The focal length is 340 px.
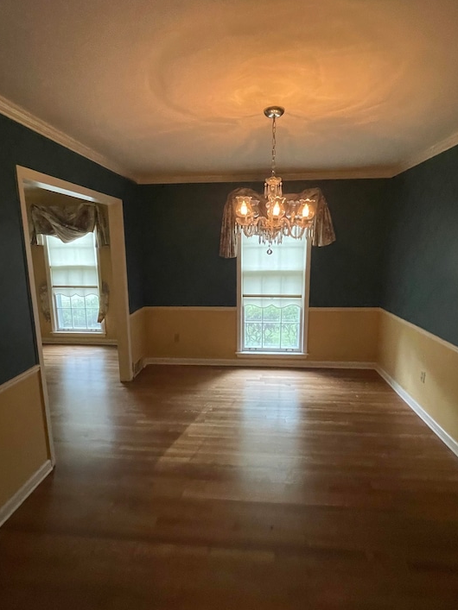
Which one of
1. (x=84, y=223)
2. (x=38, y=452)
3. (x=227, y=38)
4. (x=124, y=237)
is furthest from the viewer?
(x=84, y=223)

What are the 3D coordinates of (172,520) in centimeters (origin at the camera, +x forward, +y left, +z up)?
(210, 36, -136)

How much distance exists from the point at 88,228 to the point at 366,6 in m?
4.96

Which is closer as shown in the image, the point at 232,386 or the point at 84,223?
the point at 232,386

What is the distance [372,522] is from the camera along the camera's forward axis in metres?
2.09

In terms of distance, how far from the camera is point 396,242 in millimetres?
4024

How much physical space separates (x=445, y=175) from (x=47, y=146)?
3.29 m

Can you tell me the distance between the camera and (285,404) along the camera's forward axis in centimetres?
364

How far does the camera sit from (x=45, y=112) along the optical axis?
2.20 meters

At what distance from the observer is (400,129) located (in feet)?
8.75

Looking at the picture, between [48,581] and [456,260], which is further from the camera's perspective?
[456,260]

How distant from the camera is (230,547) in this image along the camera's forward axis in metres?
1.91

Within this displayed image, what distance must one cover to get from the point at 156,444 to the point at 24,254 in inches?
72.7

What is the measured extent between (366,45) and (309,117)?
90 cm

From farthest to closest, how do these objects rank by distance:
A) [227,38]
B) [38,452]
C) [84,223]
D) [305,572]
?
[84,223] > [38,452] > [305,572] > [227,38]

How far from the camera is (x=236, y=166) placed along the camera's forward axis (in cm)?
393

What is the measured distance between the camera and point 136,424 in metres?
3.24

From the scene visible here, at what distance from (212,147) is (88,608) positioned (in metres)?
3.35

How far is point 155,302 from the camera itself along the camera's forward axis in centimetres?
485

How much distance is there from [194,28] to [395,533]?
2.83 meters

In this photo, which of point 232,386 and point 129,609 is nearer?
point 129,609

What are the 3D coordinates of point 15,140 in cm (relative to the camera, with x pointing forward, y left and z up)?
(218, 138, 107)

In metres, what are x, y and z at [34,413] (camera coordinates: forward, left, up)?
(2.42, 1.42, -0.79)
